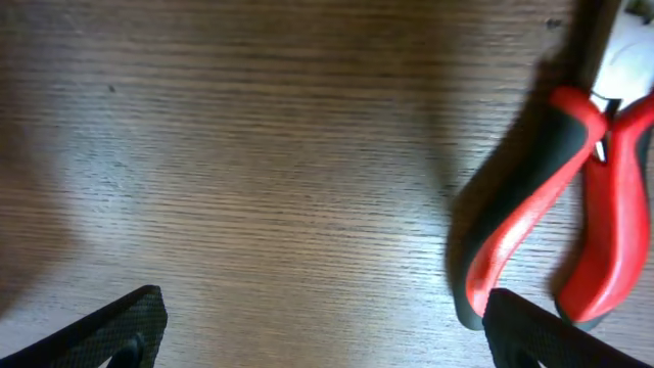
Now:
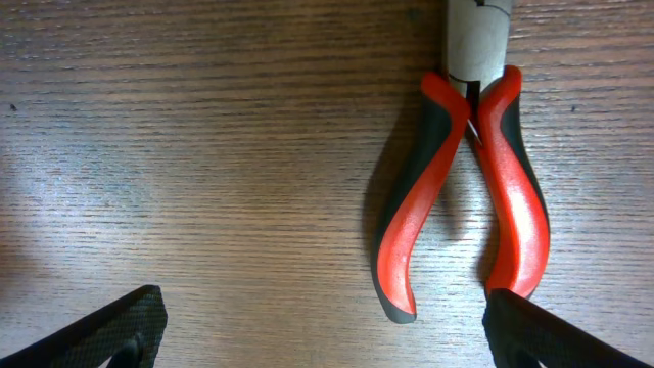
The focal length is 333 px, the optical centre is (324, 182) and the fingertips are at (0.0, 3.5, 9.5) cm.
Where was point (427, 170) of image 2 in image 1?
[549, 182]
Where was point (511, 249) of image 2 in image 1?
[602, 265]
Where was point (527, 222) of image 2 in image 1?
[630, 241]
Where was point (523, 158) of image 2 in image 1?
[643, 178]
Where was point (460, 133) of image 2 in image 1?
[590, 149]
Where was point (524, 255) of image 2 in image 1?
[617, 272]
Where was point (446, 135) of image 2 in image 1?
[577, 150]
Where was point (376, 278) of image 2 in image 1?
[460, 284]
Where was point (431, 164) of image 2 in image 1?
[555, 176]
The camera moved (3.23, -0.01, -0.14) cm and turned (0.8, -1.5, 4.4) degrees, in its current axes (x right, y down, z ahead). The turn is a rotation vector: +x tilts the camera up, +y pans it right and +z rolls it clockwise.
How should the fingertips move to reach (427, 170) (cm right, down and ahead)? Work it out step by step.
In image 1: (549, 182)
Lens distortion: small
Corrected for the turn = (549, 182) rotated by (-0.8, 1.5, -4.4) degrees = (561, 169)
Disparity in x = 561 − 427 = 134 px
Pixels from centre = 561 − 324 = 237 px
Depth = (focal length × move right − pixels from centre × move ahead) ÷ disparity = (333 × 3.23 − 237 × (-0.14)) ÷ 134 = (1075.59 − (-33.18)) ÷ 134 = 1108.77 ÷ 134 = 8.3 cm
Right of the camera = (x − centre x) × depth ÷ focal length = (427 − 324) × 8.3 ÷ 333 = 2.6 cm
Down from the camera = (y − centre y) × depth ÷ focal length = (170 − 182) × 8.3 ÷ 333 = -0.3 cm
Offset = (right, down, depth) − fingertips = (2.6, -0.3, 8.3) − (0.0, 3.5, 9.5) = (2.6, -3.8, -1.2) cm
Would the fingertips close on that exact spot? no
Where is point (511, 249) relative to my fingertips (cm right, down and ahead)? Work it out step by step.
In image 1: (602, 265)
Lens distortion: small
Corrected for the turn = (602, 265) rotated by (-0.8, 1.5, -4.4) degrees = (624, 249)
Disparity in x = 624 − 511 = 113 px
Pixels from centre = 624 − 324 = 300 px
Depth = (focal length × move right − pixels from centre × move ahead) ÷ disparity = (333 × 3.23 − 300 × (-0.14)) ÷ 113 = (1075.59 − (-42)) ÷ 113 = 1117.59 ÷ 113 = 9.9 cm
Right of the camera = (x − centre x) × depth ÷ focal length = (511 − 324) × 9.9 ÷ 333 = 5.6 cm
Down from the camera = (y − centre y) × depth ÷ focal length = (249 − 182) × 9.9 ÷ 333 = 2.0 cm
Offset = (right, down, depth) − fingertips = (5.6, 2.0, 9.9) − (0.0, 3.5, 9.5) = (5.6, -1.5, 0.4) cm
Would the fingertips close on that exact spot? no
